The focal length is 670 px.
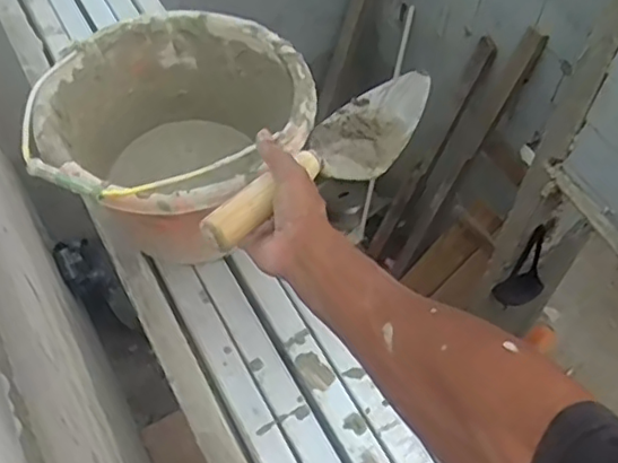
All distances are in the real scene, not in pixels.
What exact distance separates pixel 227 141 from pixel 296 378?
0.325 meters

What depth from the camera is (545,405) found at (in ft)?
1.113

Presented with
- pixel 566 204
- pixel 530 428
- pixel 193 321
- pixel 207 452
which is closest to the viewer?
pixel 530 428

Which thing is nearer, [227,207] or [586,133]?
[227,207]

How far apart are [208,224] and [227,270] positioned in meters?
0.279

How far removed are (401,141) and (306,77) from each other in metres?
0.142

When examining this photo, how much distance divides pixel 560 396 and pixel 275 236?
265mm

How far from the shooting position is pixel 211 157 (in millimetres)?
872

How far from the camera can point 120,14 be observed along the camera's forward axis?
109.7 centimetres

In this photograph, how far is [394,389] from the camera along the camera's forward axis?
1.362 ft

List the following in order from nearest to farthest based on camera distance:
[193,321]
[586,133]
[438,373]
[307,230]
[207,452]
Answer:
[438,373] → [307,230] → [207,452] → [193,321] → [586,133]

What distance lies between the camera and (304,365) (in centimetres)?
75.0

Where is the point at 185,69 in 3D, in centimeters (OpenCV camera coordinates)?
(-15.5, -20.4, 84.2)

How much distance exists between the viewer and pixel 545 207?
275.3 centimetres

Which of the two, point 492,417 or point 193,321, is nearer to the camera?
point 492,417

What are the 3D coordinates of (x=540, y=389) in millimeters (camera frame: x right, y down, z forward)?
(119, 81, 346)

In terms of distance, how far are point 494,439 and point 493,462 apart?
11 millimetres

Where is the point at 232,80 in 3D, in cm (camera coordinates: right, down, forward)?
(-9.6, -18.9, 83.8)

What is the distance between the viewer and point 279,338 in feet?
2.530

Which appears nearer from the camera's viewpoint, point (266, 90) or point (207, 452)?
point (207, 452)

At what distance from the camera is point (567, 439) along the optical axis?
0.315 meters

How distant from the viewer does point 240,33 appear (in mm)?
788

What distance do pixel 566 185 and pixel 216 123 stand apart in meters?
1.973
